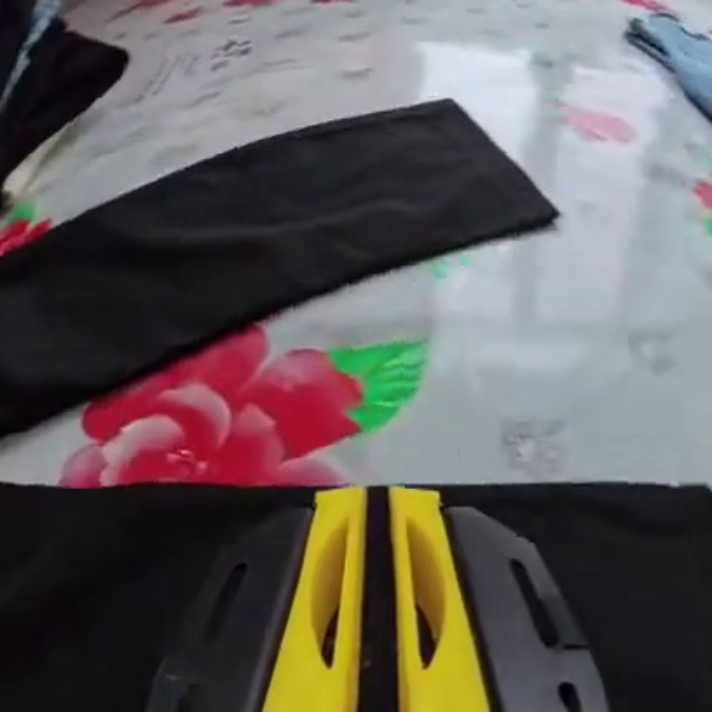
Input: I'd like the distance from the camera to the surface at 599,288.
Output: about 31.8 centimeters
Input: I want to know how far the surface at 470,123 is from the surface at 498,283.
Output: about 21.9 centimeters
Input: Find the distance between the surface at 590,278 and the camera.
Output: about 32.5 centimeters
Input: Which is nearer in depth, the surface at 630,681 or the surface at 498,283?
Output: the surface at 630,681
Input: Next, the distance between the surface at 154,147 and the surface at 74,704.
Output: about 53.0 centimeters
Input: Estimate the distance from the camera to the surface at 154,147.
Output: about 51.2 centimeters
